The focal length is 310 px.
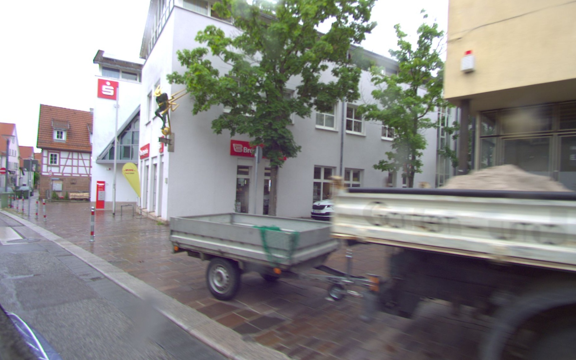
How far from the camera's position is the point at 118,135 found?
20027 mm

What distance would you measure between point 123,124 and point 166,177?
11.8 metres

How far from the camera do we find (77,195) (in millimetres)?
30956

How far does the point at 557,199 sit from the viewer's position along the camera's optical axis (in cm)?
167

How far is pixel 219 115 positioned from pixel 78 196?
2521cm

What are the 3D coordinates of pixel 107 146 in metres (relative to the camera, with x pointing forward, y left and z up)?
(20.37, 11.78, 2.10)

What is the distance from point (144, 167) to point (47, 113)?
28259mm

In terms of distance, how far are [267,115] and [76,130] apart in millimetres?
35557

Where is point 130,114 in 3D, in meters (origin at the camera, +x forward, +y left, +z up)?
(21.68, 10.96, 4.41)

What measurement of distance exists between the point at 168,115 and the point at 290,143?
4.96 meters

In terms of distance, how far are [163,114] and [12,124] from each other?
82.5 m

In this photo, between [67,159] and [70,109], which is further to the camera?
[70,109]

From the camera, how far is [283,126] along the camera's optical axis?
11.2 m

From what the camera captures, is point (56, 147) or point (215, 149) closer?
point (215, 149)

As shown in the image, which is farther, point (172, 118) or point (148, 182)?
point (148, 182)

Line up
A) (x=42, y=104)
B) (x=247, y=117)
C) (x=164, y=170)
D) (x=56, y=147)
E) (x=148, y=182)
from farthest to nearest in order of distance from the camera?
1. (x=42, y=104)
2. (x=56, y=147)
3. (x=148, y=182)
4. (x=164, y=170)
5. (x=247, y=117)

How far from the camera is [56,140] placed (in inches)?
1352

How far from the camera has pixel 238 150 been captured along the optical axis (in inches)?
538

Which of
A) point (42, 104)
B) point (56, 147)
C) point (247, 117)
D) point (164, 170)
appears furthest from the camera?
point (42, 104)

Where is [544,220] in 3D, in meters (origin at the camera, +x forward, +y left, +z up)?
(1.68, -1.35, -0.21)

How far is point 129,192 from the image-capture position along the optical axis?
21.7 m

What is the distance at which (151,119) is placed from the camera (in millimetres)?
15745

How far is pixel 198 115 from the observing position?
12745 mm
